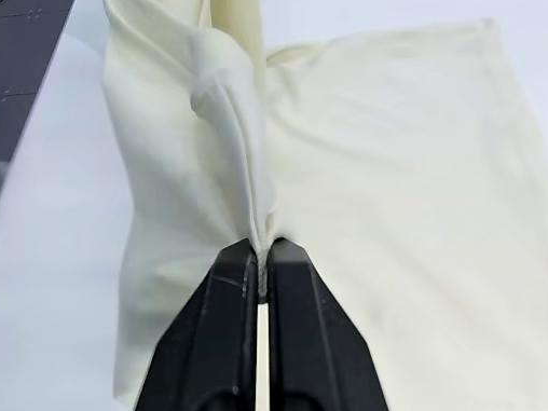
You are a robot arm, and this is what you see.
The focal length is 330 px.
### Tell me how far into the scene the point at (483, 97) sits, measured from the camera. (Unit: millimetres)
I'd say 264 millimetres.

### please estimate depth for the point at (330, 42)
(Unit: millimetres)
Roughly 301 millimetres.

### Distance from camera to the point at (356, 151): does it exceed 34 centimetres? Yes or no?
No

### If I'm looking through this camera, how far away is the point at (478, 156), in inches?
That's 9.5 inches.

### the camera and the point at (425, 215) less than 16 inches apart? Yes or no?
Yes

